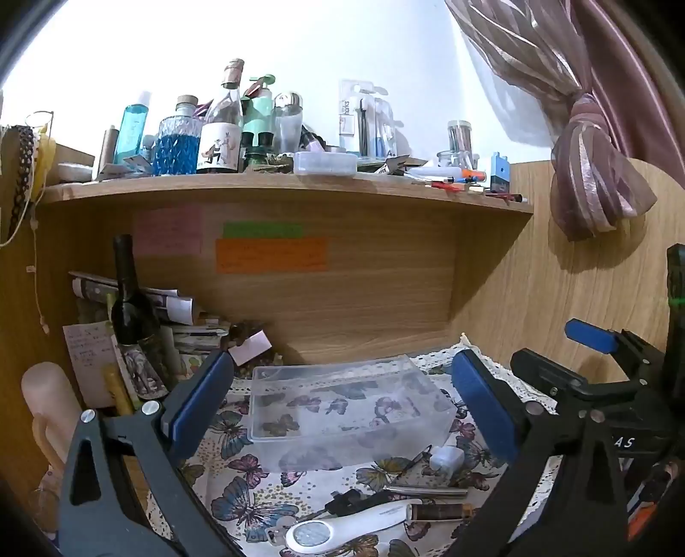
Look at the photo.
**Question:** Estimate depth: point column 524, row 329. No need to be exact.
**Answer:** 0.40 m

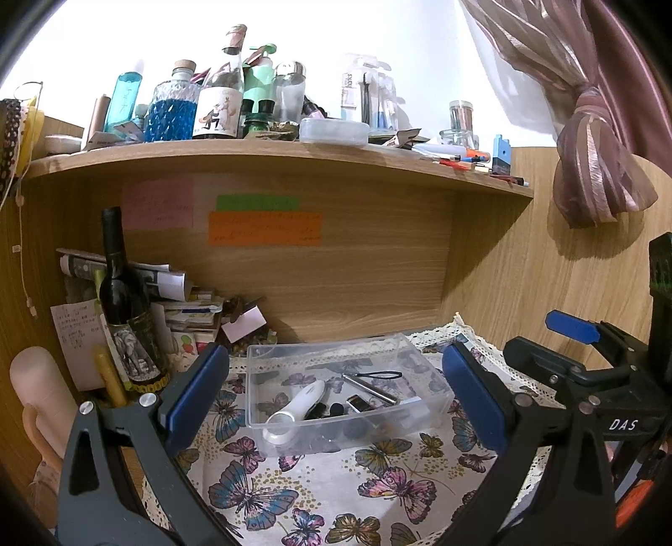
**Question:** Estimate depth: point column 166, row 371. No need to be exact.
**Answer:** 0.28 m

